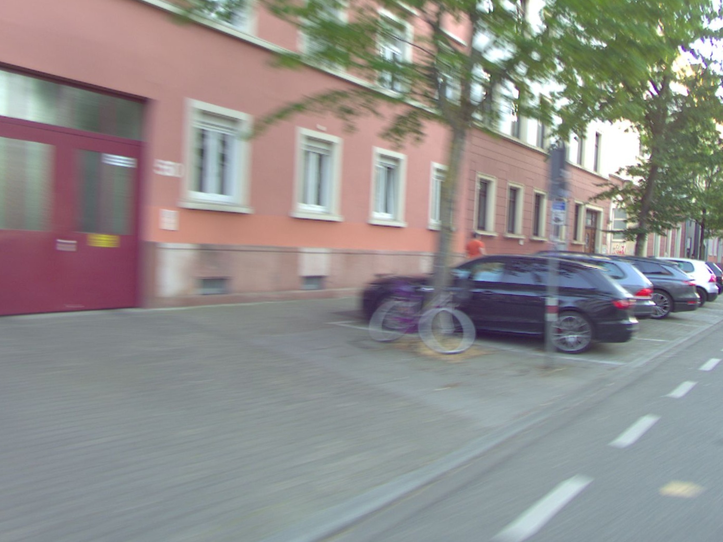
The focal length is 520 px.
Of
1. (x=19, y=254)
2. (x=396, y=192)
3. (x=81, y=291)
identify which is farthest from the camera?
(x=396, y=192)

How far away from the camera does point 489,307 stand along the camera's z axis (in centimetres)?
835

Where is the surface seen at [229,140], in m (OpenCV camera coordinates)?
(-2.60, -2.49, 10.27)

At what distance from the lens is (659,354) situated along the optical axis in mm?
8150

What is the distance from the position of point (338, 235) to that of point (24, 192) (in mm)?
6386

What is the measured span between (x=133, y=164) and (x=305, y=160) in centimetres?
418

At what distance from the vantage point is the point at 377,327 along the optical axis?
303 inches

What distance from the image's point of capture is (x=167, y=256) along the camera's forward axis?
930cm

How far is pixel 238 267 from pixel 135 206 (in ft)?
7.32

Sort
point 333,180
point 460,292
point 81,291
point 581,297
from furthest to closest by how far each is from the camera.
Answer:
point 333,180 → point 81,291 → point 460,292 → point 581,297

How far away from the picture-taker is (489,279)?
843 centimetres

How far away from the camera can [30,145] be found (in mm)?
7792

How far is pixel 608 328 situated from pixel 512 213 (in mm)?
12263

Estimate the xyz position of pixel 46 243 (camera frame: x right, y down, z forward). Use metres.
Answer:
(-4.82, -0.41, 8.03)

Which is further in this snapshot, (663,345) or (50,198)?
(663,345)

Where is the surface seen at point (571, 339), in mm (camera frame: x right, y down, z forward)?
(3247, 1009, 7944)

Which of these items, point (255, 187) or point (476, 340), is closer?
point (476, 340)

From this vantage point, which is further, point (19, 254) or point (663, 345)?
point (663, 345)

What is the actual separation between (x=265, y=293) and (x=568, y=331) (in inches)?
234

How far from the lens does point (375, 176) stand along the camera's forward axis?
43.1 feet

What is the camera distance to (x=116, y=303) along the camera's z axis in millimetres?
8901

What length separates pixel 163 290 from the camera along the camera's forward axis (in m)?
9.29

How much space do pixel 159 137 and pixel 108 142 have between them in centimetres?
82
